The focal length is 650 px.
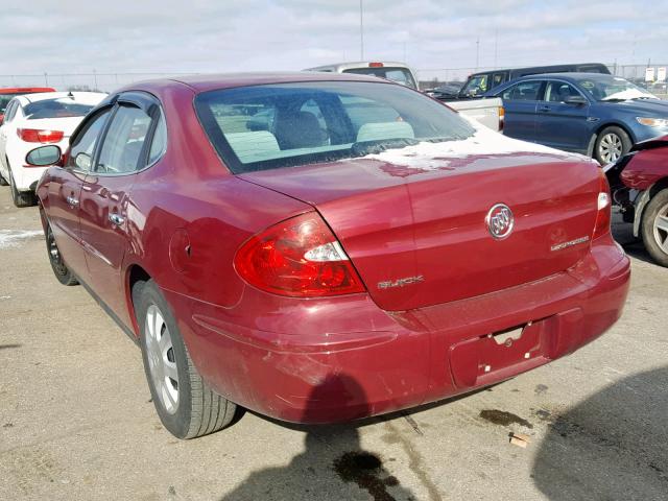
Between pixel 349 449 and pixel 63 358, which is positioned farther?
pixel 63 358

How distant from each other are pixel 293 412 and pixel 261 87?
1672 mm

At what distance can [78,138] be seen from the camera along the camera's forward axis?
4305 millimetres

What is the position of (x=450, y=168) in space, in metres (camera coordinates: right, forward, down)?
(0.43, 2.41, -0.30)

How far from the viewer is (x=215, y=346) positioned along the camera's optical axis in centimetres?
233

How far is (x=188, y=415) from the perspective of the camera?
2723 mm

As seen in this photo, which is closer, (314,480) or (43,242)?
(314,480)

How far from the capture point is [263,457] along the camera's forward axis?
274 centimetres

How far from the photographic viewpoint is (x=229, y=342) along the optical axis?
89.0 inches

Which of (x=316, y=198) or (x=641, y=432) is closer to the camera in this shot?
(x=316, y=198)

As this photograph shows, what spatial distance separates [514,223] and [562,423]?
1.07 m

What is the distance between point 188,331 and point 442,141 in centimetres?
142

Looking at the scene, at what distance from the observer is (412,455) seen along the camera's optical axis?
2.69 metres

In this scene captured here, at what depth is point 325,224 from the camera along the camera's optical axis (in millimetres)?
2115

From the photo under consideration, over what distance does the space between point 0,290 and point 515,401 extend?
4198 millimetres

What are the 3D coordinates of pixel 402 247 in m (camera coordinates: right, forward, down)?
(0.23, 2.19, -0.01)

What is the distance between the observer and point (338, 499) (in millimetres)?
2436

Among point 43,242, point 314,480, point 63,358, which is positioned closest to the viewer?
point 314,480

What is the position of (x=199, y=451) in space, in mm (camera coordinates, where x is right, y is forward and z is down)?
(-579, 2801, 867)

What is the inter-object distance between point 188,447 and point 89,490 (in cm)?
44

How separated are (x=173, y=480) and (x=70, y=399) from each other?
3.39 feet

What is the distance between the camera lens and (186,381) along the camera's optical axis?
8.68 ft

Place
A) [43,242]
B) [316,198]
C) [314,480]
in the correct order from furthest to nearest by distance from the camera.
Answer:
1. [43,242]
2. [314,480]
3. [316,198]
